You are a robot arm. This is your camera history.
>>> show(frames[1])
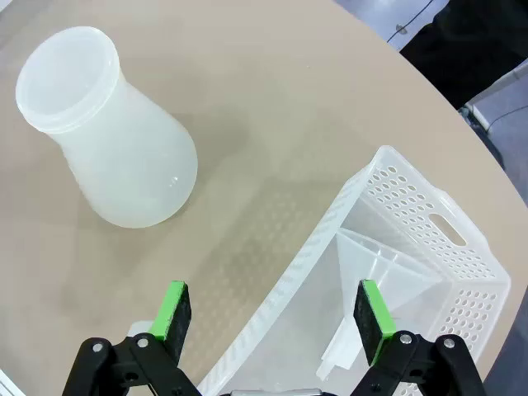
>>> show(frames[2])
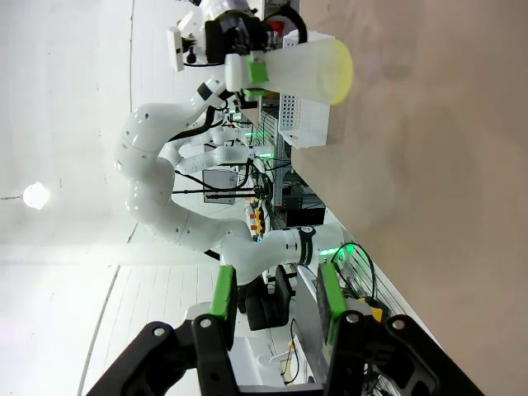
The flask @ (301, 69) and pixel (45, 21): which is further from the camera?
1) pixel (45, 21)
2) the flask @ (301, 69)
1
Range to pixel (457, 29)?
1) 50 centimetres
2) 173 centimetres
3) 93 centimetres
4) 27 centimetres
4
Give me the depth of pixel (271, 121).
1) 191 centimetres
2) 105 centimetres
1
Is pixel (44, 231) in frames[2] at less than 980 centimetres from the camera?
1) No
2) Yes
2
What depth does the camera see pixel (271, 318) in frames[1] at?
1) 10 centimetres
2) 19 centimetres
2
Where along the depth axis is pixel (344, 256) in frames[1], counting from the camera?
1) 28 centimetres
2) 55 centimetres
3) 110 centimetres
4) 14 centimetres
1
